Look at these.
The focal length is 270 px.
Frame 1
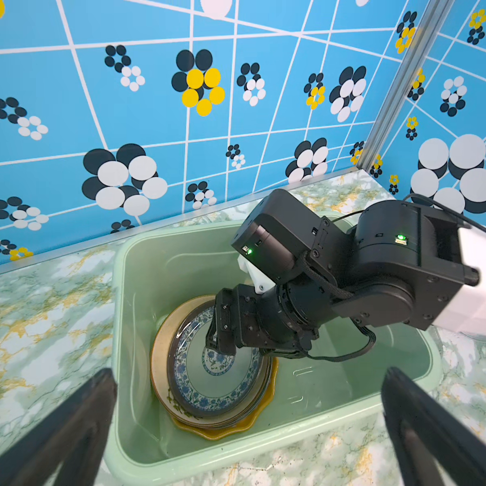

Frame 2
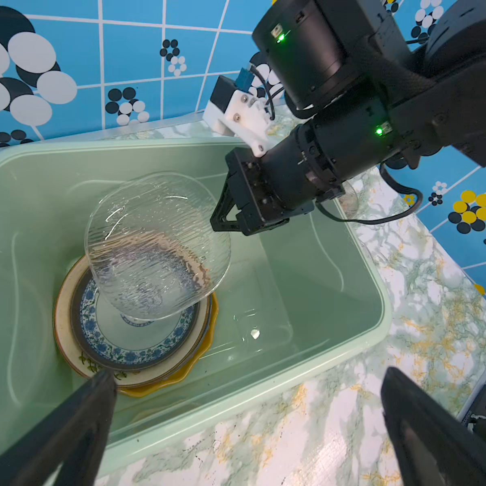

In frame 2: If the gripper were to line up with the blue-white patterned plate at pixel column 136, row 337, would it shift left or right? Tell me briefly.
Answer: That's left.
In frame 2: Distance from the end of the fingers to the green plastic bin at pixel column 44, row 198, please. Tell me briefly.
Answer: roughly 29 centimetres
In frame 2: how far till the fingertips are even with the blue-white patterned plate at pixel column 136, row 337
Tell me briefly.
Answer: 19 centimetres ahead.
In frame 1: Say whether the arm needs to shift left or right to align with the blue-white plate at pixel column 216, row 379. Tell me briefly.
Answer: Pretty sure it's left.
